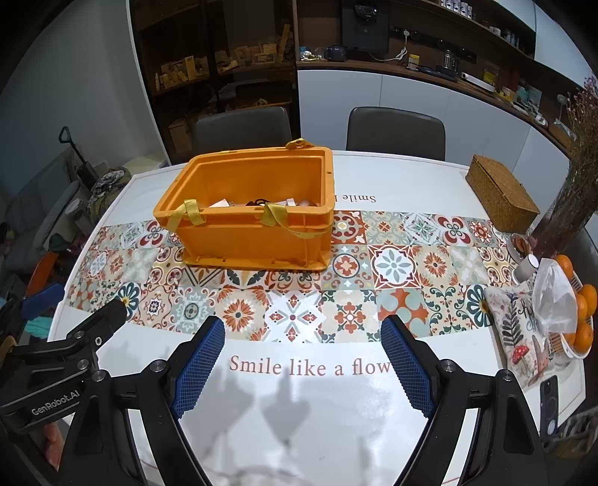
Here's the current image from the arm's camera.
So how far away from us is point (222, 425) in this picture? 10 inches
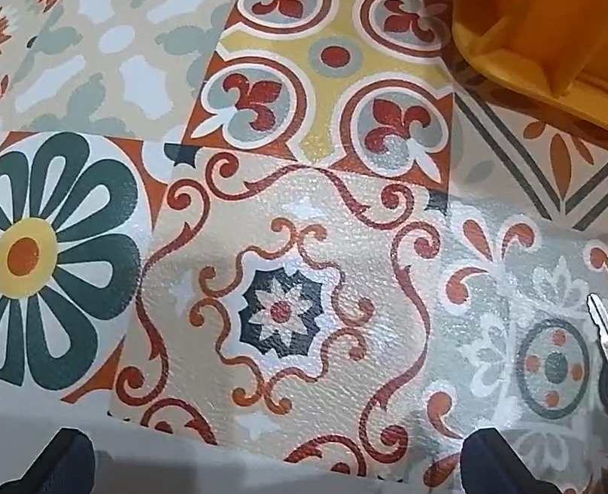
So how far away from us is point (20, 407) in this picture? 5 inches
